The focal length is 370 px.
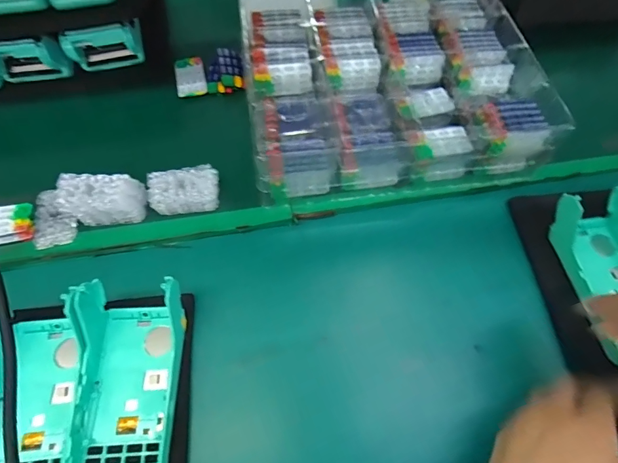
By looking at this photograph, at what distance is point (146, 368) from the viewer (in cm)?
34.6

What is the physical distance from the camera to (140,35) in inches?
20.46

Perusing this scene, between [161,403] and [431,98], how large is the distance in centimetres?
43.3

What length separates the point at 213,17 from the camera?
624 millimetres

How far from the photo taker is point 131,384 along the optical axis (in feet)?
1.111

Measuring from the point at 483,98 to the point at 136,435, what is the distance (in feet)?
1.531

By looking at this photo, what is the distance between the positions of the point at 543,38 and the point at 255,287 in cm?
73.5

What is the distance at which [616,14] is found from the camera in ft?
1.957

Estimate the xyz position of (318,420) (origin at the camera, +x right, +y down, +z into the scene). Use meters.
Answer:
(0.013, 0.244, 0.486)

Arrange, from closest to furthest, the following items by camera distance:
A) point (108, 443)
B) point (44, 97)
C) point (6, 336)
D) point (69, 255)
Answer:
point (6, 336)
point (108, 443)
point (69, 255)
point (44, 97)

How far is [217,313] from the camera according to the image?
491 millimetres

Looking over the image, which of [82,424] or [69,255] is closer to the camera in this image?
[82,424]

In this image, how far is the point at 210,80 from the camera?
49.2 cm

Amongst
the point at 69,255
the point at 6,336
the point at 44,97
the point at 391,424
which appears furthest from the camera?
the point at 44,97

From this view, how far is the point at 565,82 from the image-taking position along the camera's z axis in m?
0.705

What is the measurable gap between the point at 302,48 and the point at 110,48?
0.820 feet

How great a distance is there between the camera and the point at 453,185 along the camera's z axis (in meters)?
0.438

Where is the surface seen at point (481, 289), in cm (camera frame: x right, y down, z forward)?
(20.2, 6.8, 43.1)

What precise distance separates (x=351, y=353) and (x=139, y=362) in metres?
0.264

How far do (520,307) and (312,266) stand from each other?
258 millimetres

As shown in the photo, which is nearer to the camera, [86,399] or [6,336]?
[6,336]

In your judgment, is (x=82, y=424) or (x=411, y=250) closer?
(x=82, y=424)

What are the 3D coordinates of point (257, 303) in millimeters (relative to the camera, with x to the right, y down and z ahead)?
(-70, 99, 516)
